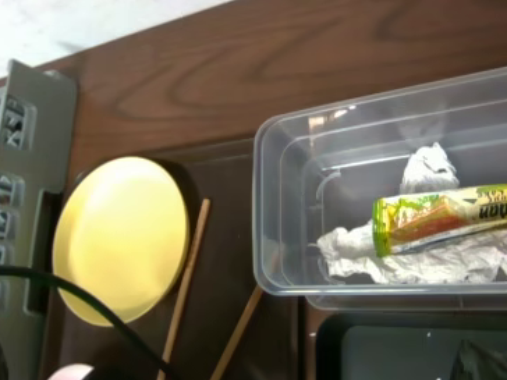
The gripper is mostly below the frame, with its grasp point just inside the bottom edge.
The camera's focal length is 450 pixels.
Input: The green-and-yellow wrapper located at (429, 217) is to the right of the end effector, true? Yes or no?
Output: yes
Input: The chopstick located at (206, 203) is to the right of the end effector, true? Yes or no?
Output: no
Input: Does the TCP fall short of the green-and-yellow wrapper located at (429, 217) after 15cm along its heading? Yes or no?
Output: yes
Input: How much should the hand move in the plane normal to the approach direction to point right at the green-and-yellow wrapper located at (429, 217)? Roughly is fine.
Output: right by 0.15m, then down by 0.07m
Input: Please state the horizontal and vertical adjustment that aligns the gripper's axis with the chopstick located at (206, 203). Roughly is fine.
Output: left by 0.02m, then down by 0.12m
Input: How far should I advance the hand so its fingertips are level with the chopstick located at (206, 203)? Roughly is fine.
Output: 0.36m
